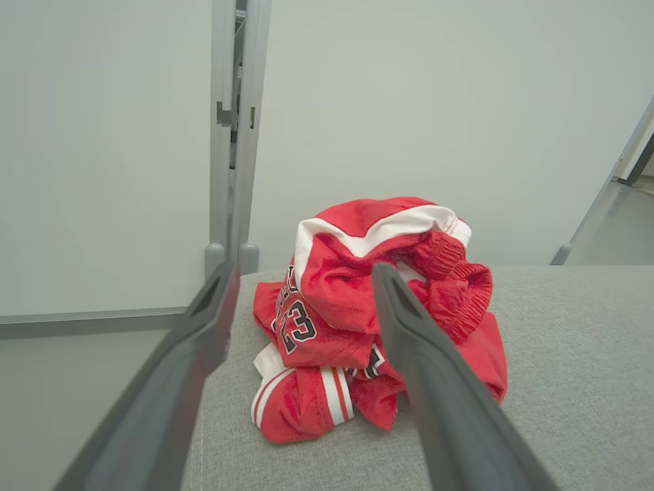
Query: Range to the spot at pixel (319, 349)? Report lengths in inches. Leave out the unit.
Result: 8.1
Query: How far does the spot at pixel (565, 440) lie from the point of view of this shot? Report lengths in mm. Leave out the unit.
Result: 237
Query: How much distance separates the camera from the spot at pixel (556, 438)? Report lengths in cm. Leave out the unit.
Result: 23.8
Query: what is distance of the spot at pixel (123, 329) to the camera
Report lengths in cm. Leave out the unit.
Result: 66.0
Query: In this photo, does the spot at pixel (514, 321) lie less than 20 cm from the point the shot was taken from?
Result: No.
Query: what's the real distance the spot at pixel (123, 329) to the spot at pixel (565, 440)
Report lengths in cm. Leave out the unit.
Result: 72.7
